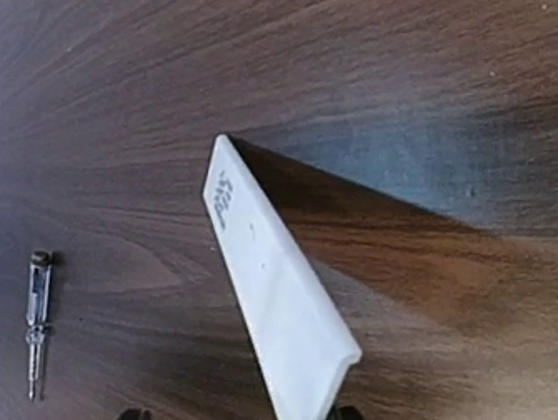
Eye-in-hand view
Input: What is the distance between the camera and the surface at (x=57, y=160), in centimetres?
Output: That's 36.9 cm.
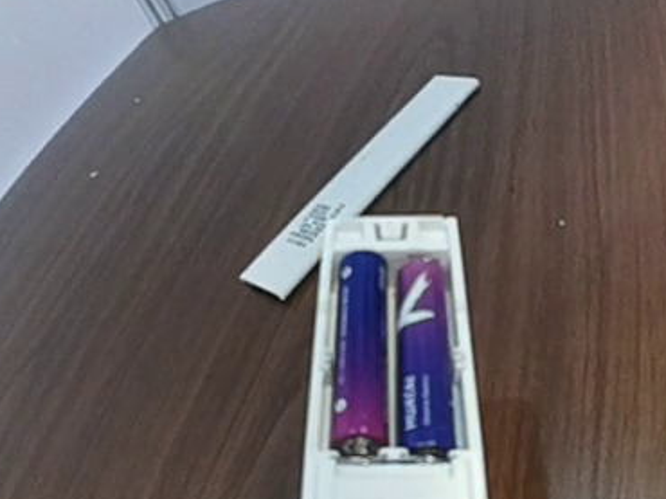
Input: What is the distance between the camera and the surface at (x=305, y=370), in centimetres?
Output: That's 21.1 cm.
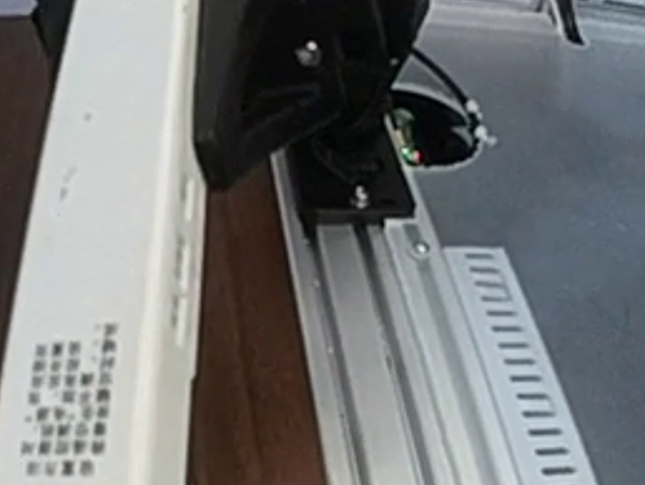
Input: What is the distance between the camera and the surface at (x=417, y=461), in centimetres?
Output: That's 37.9 cm.
